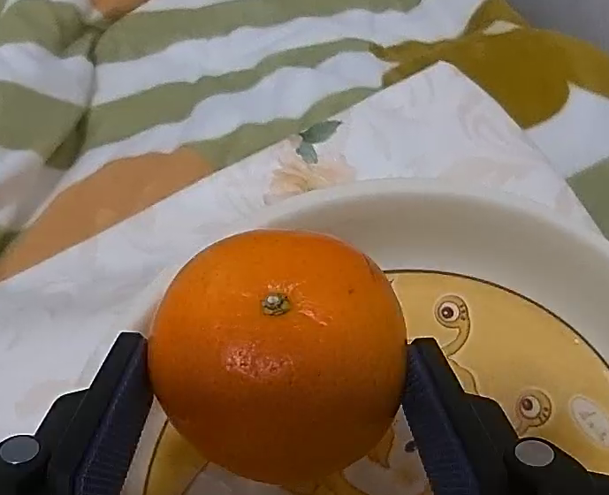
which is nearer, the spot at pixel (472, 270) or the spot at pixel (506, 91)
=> spot at pixel (472, 270)
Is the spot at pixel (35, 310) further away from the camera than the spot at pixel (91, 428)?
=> yes
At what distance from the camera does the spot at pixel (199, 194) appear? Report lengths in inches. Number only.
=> 8.7
